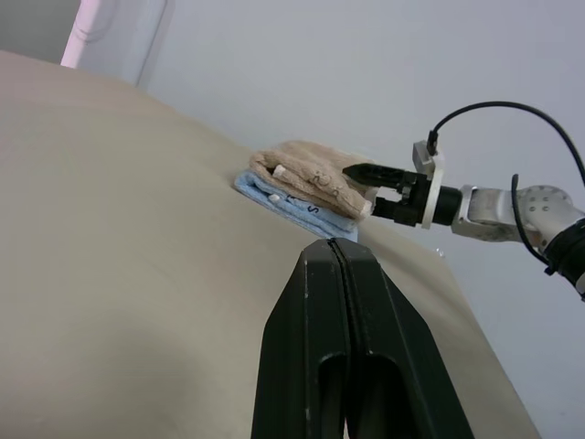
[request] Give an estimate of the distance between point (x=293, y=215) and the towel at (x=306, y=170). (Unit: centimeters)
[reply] Approximately 5.6 cm
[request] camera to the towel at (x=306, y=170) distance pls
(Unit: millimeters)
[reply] Approximately 415 mm
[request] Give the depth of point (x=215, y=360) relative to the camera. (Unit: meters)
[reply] Approximately 0.171 m
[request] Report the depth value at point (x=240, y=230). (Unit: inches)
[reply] Approximately 13.1 in
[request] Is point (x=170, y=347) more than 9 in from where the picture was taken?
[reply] No
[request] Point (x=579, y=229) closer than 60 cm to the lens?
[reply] Yes
